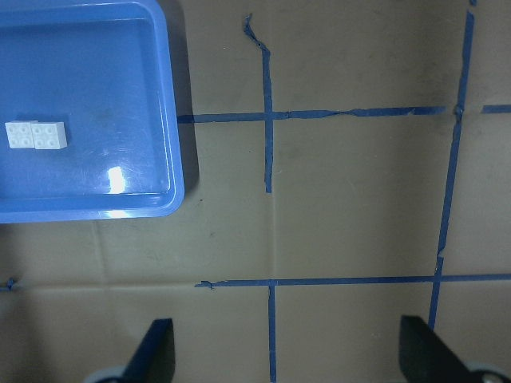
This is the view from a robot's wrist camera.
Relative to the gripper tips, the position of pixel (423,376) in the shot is lower.
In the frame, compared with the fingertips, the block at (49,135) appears higher.
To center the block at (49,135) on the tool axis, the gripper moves 11 inches to the left and 4 inches up.
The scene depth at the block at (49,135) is 18 inches.
